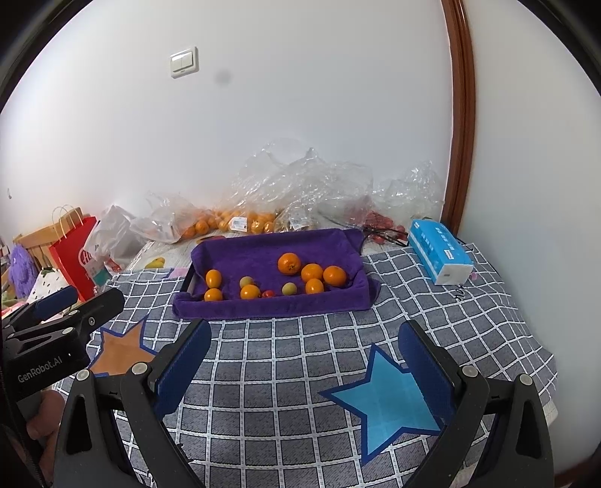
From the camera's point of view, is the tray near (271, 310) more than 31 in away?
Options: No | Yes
No
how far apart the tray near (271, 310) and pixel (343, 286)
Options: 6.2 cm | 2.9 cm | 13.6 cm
13.6 cm
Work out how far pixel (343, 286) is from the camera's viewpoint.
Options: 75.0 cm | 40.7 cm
40.7 cm
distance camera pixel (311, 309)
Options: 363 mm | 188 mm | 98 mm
363 mm
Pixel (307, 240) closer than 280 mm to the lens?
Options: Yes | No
No
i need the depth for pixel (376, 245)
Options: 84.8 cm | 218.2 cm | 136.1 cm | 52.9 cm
52.9 cm
